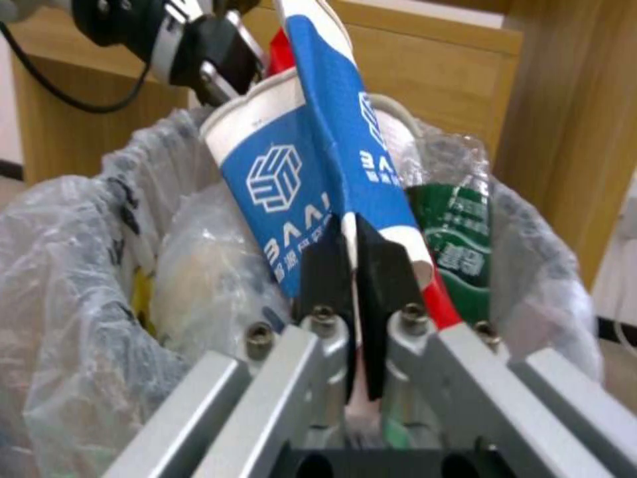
(1) Looking at this photo, what's the depth of pixel (x=279, y=144)?
Solution: It's 15.1 cm away.
(2) With pixel (x=376, y=154) as zero, what's the depth of pixel (x=551, y=49)?
Solution: That's about 26.4 cm.
(3) From this vantage point, how far off is pixel (x=67, y=139)?
Solution: Roughly 44.7 cm.
(4) Find which of pixel (x=306, y=388) and pixel (x=584, y=93) lies farther from the camera.
Solution: Pixel (x=584, y=93) is further.
(5) Need depth of pixel (x=360, y=191) from the camera.
Solution: Looks like 13.8 cm.
(6) So how far is pixel (x=306, y=388) from pixel (x=67, y=139)?
Solution: Just about 52.7 cm.
